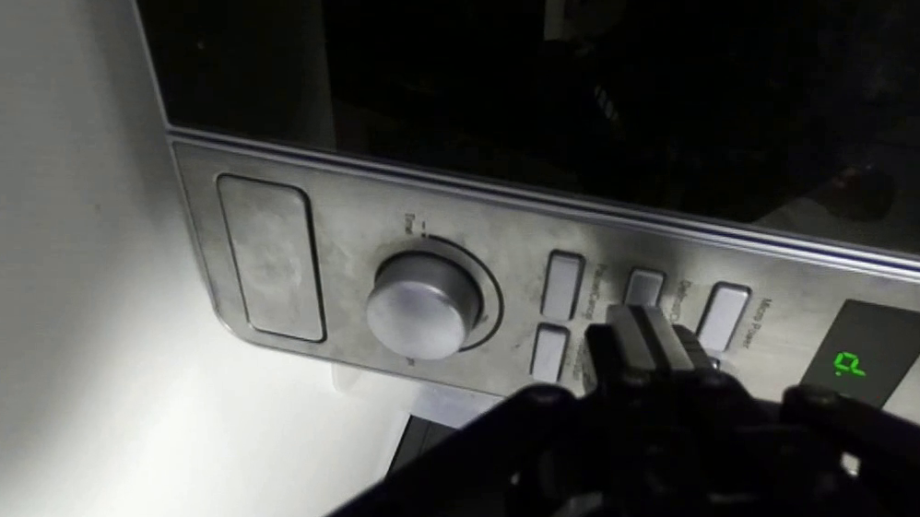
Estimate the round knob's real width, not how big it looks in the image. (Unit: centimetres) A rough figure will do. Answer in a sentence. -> The real width of the round knob is roughly 3cm.
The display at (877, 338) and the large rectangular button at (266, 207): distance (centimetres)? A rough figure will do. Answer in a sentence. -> The 3D distance between the display at (877, 338) and the large rectangular button at (266, 207) comes to 17cm.
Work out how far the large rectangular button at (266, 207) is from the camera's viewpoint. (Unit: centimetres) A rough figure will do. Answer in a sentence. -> The distance between the camera and the large rectangular button at (266, 207) comes out to 19cm.
